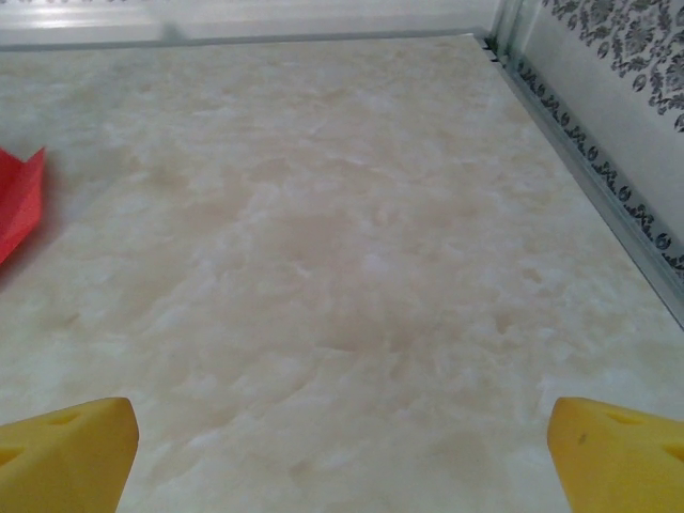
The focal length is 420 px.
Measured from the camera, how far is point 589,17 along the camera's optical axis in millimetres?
416

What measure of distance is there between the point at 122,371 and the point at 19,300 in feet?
0.297

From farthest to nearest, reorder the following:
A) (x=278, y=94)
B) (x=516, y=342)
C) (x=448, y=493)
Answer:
1. (x=278, y=94)
2. (x=516, y=342)
3. (x=448, y=493)

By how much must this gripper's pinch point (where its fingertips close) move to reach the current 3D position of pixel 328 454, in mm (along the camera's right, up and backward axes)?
(-8, -64, -121)

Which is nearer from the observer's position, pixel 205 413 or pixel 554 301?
pixel 205 413

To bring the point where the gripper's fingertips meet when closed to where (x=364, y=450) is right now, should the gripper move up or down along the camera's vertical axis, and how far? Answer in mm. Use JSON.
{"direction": "down", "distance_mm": 63}

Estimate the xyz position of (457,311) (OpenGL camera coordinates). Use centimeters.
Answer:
(7.4, -3.2, -27.0)

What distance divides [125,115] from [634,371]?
443mm

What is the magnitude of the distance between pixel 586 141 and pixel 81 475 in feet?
1.629

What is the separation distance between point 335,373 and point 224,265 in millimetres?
106

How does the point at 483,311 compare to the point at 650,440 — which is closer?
the point at 650,440

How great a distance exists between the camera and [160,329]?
0.833 feet

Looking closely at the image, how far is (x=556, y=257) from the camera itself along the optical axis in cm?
30.1

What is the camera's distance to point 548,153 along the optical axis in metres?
0.372

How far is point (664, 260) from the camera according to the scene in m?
0.317

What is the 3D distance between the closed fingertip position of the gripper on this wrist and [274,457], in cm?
14.0

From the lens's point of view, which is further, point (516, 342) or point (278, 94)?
point (278, 94)

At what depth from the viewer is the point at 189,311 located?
0.262 metres

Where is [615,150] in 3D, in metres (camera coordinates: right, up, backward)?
(0.262, 0.106, -0.399)

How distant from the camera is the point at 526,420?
0.751 ft

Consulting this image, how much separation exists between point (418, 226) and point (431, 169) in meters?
0.067

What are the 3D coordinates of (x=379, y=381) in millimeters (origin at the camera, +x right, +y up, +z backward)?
(21, -68, -240)

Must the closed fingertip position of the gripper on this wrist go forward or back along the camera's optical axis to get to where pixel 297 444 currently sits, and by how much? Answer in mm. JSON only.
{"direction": "forward", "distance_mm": 124}

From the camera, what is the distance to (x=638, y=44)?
0.364 metres

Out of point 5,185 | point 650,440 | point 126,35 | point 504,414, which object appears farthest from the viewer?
point 126,35

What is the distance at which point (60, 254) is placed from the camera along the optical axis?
28.5 cm

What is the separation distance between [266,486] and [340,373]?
2.72 inches
